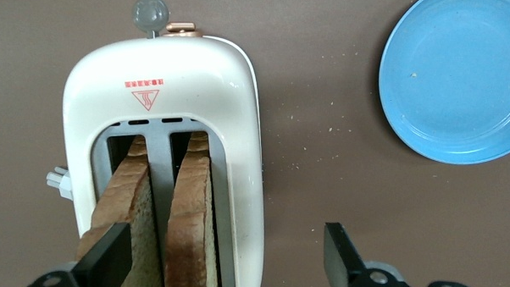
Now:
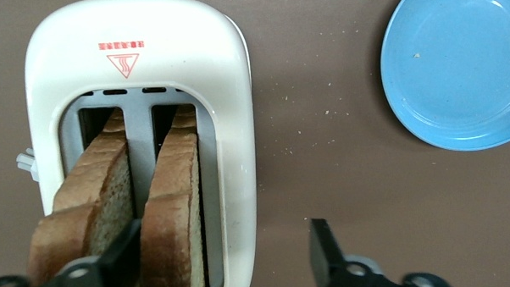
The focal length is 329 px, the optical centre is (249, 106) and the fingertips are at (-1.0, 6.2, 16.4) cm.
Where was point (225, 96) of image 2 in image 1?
[233, 124]
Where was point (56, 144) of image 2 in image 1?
[88, 168]
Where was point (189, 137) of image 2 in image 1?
[203, 160]
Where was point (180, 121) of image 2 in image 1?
[195, 145]
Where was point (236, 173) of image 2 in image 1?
[245, 191]
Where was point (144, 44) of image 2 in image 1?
[163, 81]
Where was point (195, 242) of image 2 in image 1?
[209, 253]
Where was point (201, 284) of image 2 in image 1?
out of view
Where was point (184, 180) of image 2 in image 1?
[199, 200]
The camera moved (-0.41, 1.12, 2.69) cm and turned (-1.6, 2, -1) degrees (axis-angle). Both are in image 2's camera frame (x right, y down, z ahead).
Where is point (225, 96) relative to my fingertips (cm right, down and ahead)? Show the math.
Match in image 1: (233, 124)
Lens distortion: small
With the camera's turn undone = (233, 124) rotated by (1.6, -2, 1) degrees = (221, 114)
Parallax in y = 114 - 96 = 18 px
Pixels from centre = 114 - 106 = 8 px
Depth = (focal length × move down - pixels from centre × move ahead) / parallax = (329 × 1.12 - 8 × 2.69) / 18 = (368.48 - 21.52) / 18 = 346.96 / 18 = 19.3 cm
Right of the camera = (x - centre x) × depth / focal length = (225 - 249) × 19.3 / 329 = -1.4 cm
Down from the camera = (y - centre y) × depth / focal length = (96 - 106) × 19.3 / 329 = -0.6 cm
From the fingertips = (right, down, depth) - fingertips = (-1.4, -0.6, 19.3) - (-1.0, 6.2, 16.4) = (-0.4, -6.8, 2.9) cm
Between the fingers? no
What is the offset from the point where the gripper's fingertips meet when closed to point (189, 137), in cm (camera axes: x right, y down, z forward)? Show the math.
Match in image 1: (203, 160)
Lens distortion: small
With the camera's turn undone = (203, 160) rotated by (1.6, -2, 1) degrees = (191, 150)
Parallax in y = 150 - 137 = 13 px
Pixels from centre = 150 - 106 = 44 px
Depth = (focal length × move down - pixels from centre × move ahead) / parallax = (329 × 1.12 - 44 × 2.69) / 13 = (368.48 - 118.36) / 13 = 250.12 / 13 = 19.2 cm
Right of the camera = (x - centre x) × depth / focal length = (189 - 249) × 19.2 / 329 = -3.5 cm
Down from the camera = (y - centre y) × depth / focal length = (137 - 106) × 19.2 / 329 = 1.8 cm
From the fingertips = (right, down, depth) - fingertips = (-3.5, 1.8, 19.2) - (-1.0, 6.2, 16.4) = (-2.5, -4.4, 2.8) cm
Between the fingers? no
